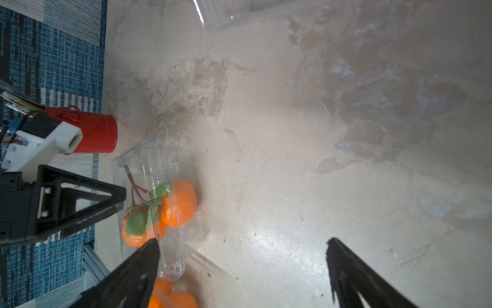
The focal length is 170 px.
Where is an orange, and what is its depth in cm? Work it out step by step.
Location: (183, 194)
Endpoints: (165, 194), (194, 214)
Apparent size = √((194 − 165)² + (214 − 194)²) = 35 px
True size ≈ 5.1 cm
Depth = focal length × true size / apparent size = 170 × 5.1 / 35 = 24.8 cm
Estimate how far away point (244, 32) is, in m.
0.23
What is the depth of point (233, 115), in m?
0.24
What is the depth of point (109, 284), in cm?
6.5
